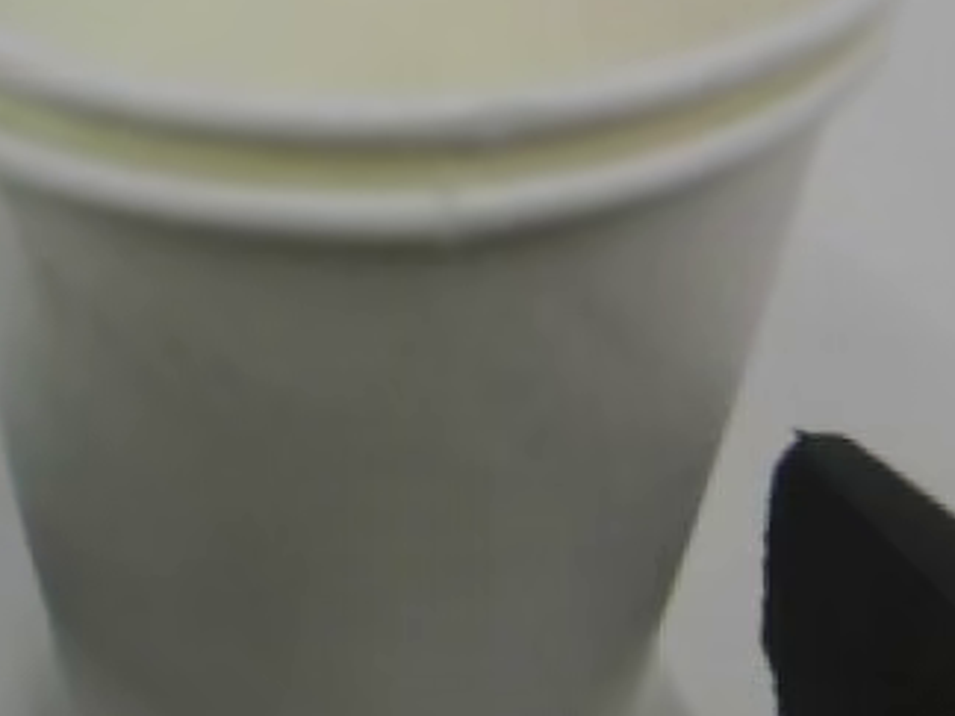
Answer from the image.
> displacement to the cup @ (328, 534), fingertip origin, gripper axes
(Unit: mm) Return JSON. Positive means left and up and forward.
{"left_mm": 2, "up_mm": 24, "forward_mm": -33}
